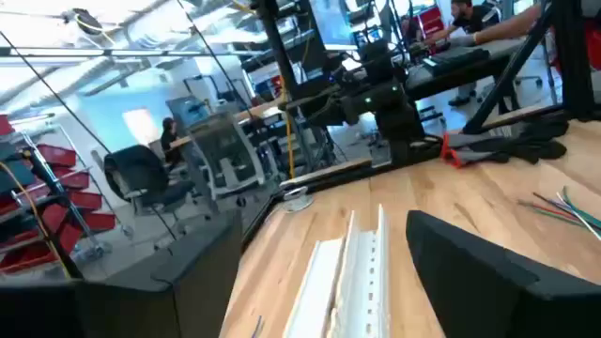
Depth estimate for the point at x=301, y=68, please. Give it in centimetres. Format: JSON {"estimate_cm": 111.8}
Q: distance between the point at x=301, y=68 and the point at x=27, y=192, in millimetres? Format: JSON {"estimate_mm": 2682}
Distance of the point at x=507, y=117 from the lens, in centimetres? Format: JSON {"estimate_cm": 67.0}
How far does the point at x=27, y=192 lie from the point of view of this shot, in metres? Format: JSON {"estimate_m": 2.465}
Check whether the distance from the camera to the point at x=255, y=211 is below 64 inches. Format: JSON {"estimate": true}
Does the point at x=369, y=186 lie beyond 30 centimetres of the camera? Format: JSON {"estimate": true}
